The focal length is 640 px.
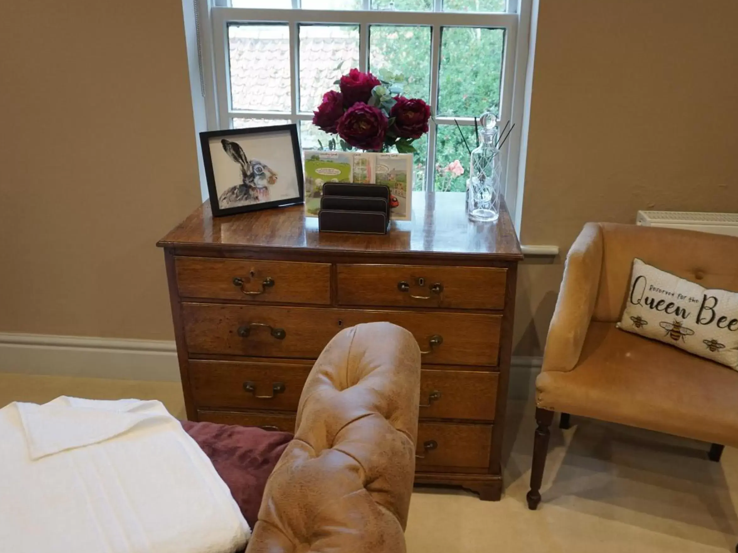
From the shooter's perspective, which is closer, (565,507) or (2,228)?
(565,507)

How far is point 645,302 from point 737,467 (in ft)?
2.38

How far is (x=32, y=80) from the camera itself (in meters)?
2.17

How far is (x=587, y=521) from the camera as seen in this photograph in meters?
1.83

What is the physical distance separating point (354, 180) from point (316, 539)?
3.97 feet

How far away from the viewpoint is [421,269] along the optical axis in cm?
166

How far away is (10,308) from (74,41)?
3.46 feet

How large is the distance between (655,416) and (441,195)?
939 mm

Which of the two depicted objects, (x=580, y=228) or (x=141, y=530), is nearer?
(x=141, y=530)

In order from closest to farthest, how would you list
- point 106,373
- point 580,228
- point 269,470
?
1. point 269,470
2. point 580,228
3. point 106,373

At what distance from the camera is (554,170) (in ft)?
6.85

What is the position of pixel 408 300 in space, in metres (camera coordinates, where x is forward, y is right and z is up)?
(1.70, 0.11, -0.06)

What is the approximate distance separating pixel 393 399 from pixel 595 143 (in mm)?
1471

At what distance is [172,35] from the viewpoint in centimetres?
208

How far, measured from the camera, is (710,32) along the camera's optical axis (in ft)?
6.17

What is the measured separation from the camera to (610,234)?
74.6 inches

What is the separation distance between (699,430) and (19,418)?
1.49 m

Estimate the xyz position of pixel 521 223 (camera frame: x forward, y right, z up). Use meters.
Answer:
(2.17, 0.52, 0.18)

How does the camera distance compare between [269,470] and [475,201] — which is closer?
[269,470]

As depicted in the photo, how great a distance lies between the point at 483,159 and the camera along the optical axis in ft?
6.14

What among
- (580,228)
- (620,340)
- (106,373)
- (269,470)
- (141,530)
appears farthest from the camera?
(106,373)

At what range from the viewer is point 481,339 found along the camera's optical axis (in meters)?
1.72

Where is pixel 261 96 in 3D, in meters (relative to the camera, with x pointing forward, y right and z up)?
(2.29, -0.38, 0.64)
